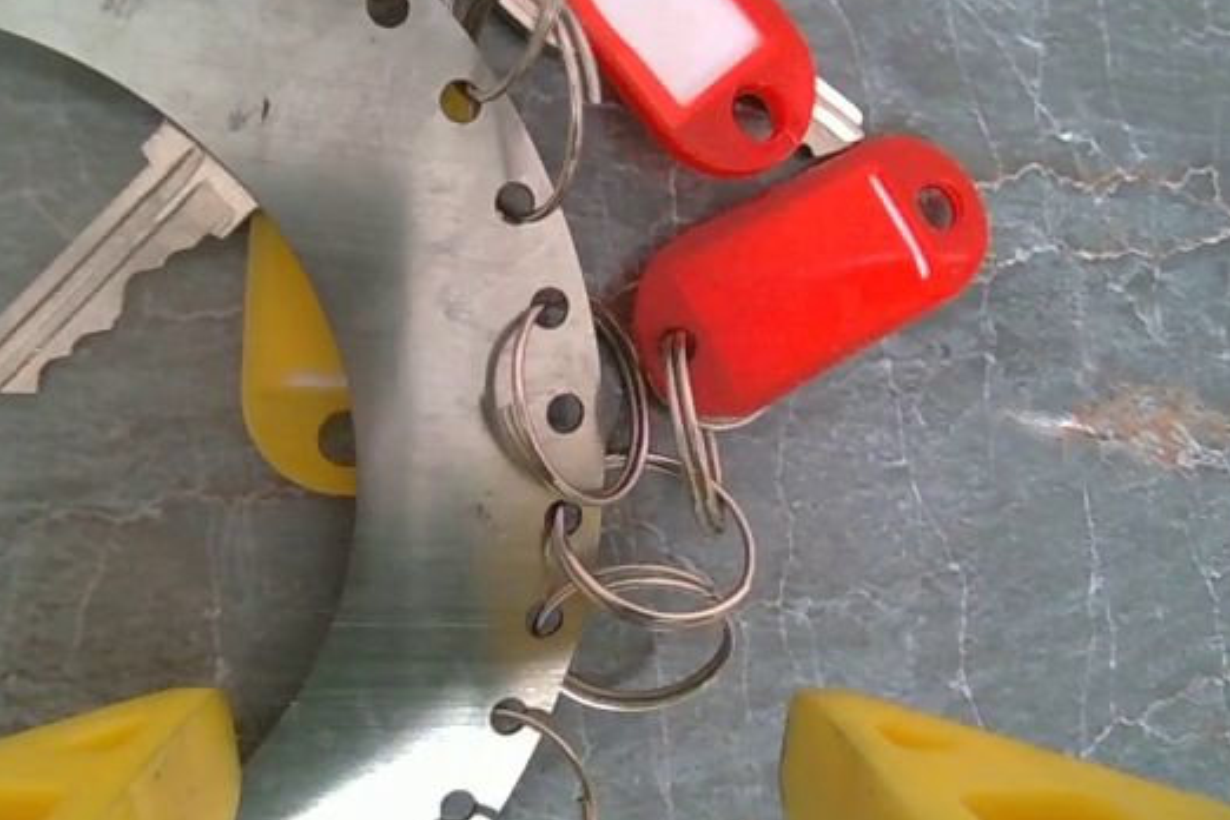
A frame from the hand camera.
the pale yellow tag physical width (meters) ... 0.01
